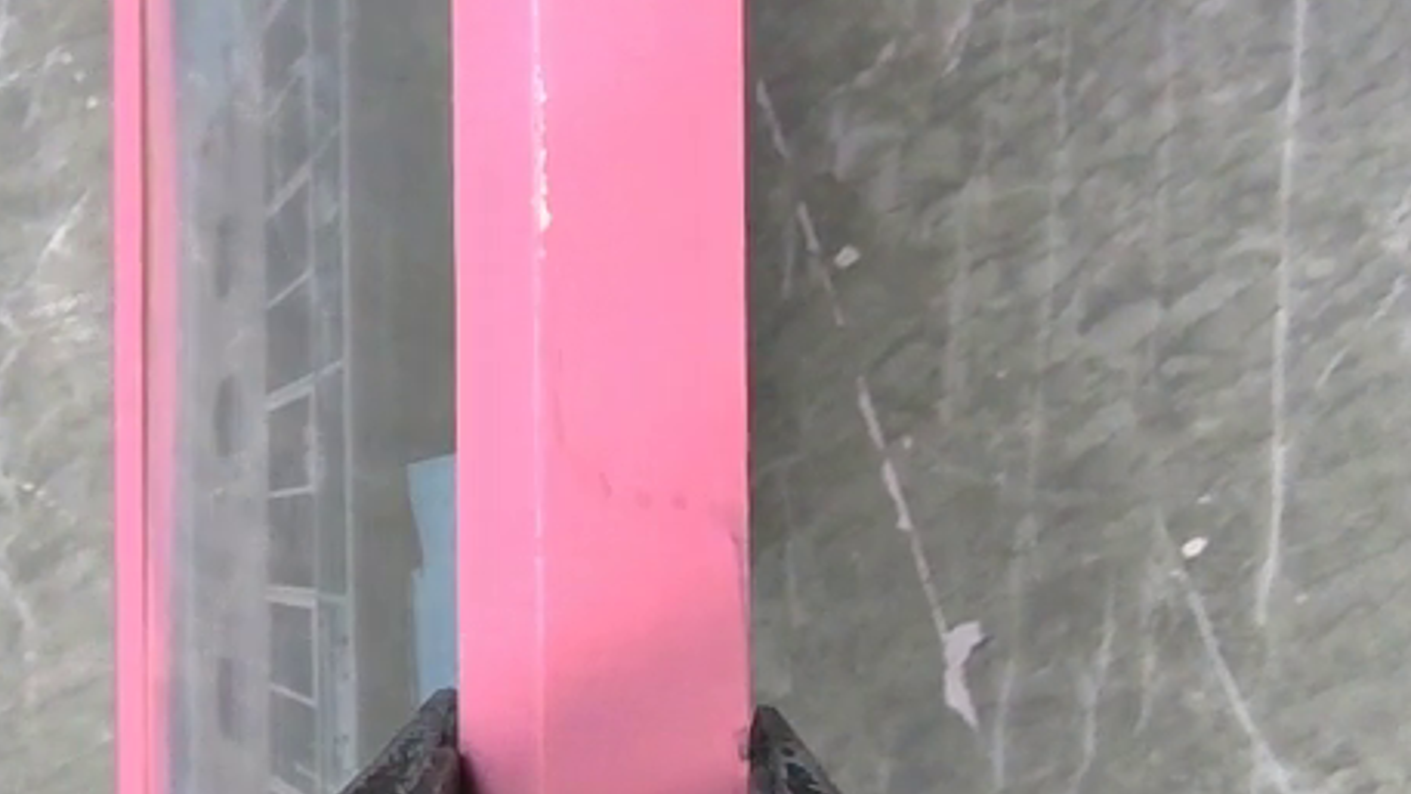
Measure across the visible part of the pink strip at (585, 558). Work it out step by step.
Real span ≈ 2.6 cm
Edges: (462, 560), (743, 557)
Span in the image = √((743 - 462)² + (560 - 557)²) = 281 px
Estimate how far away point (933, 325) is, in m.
0.418
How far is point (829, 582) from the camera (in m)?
0.417
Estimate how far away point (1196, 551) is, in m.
0.420
